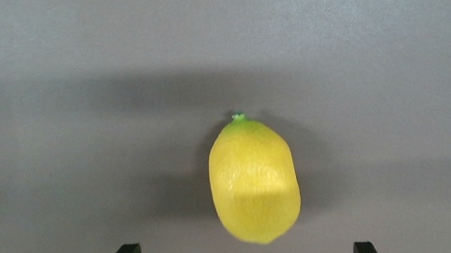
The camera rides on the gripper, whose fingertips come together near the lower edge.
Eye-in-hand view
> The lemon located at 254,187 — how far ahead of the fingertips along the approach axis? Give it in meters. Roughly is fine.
0.07 meters
